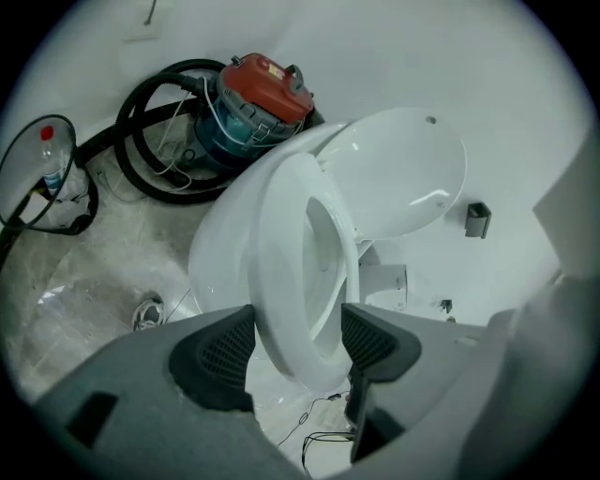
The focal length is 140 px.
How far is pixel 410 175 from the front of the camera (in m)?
0.31

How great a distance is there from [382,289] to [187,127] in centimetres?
128.9

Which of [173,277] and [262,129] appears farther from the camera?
[173,277]

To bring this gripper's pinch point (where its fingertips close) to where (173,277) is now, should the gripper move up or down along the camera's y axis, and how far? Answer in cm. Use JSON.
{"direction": "down", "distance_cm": 9.2}

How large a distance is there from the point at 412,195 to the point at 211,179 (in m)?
0.74

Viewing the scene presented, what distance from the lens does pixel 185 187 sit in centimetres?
41.6

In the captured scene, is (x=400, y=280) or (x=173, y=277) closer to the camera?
(x=173, y=277)

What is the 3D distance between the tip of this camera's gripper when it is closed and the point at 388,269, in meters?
0.88

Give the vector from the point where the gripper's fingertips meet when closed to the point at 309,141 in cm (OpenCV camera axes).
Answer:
(1.5, -27.0, 17.4)

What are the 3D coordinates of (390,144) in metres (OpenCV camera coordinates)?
(0.224, -0.229, 0.279)

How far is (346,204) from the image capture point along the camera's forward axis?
41.7 centimetres

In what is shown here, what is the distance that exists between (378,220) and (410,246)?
0.66 meters

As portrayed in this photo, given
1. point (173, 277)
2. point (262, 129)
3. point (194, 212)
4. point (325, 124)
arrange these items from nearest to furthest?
1. point (325, 124)
2. point (262, 129)
3. point (173, 277)
4. point (194, 212)

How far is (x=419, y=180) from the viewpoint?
313 mm

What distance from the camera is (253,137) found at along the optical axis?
14.66 inches

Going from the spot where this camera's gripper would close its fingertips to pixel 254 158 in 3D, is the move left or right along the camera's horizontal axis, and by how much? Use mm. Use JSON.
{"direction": "left", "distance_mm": 188}

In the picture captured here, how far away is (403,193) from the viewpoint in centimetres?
35.1

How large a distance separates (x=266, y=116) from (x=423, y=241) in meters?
1.08

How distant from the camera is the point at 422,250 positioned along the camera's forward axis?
81.3 centimetres

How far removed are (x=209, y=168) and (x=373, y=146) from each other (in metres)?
0.61

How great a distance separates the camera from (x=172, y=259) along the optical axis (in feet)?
1.32

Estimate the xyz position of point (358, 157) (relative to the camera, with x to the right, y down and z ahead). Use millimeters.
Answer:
(150, -206, 320)

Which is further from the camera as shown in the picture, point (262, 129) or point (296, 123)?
point (296, 123)

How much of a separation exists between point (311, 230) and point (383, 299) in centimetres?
73.0

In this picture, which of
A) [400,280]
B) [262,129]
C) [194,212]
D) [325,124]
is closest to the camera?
[325,124]

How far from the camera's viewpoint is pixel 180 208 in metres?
0.44

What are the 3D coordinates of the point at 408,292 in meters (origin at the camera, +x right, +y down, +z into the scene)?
(0.631, 0.320, 0.678)
